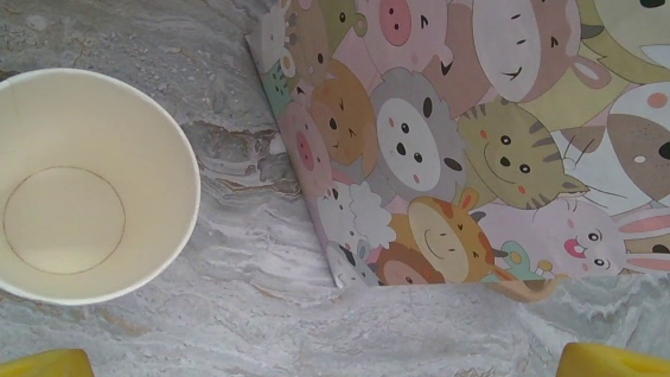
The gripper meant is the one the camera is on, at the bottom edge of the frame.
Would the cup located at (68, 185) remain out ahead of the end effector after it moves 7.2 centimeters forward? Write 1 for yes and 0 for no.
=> 1
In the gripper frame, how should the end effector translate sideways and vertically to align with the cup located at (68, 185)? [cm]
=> It's 14.3 centimeters left and 3.5 centimeters down in the gripper's frame.
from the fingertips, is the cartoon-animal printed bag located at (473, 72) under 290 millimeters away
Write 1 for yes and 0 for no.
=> 1
